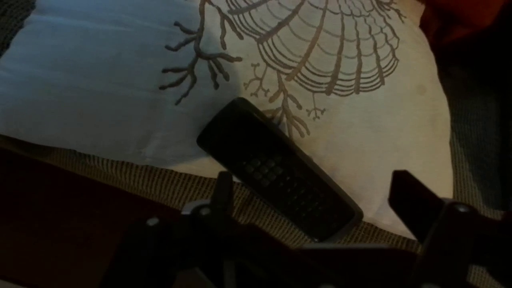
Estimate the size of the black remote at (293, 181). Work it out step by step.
Physical size ≈ 15.2 cm
Opposite edges: (215, 116), (350, 229)
Size in pixels = √((350 - 215)² + (229 - 116)²) = 176 px
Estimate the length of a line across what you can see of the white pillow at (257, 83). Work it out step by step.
Physical size ≈ 37.8 cm
Opposite edges: (25, 25), (449, 131)
Size in pixels = √((449 - 25)² + (131 - 25)²) = 437 px
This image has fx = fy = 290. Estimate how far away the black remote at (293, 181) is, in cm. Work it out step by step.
Depth = focal length · physical size / size in pixels = 290 · 15.2 / 176 = 25.0 cm
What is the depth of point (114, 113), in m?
0.221
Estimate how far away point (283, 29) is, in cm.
24.4
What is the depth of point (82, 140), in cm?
22.6
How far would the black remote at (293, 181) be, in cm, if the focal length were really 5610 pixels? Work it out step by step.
Depth = focal length · physical size / size in pixels = 5610 · 15.2 / 176 = 484.5 cm
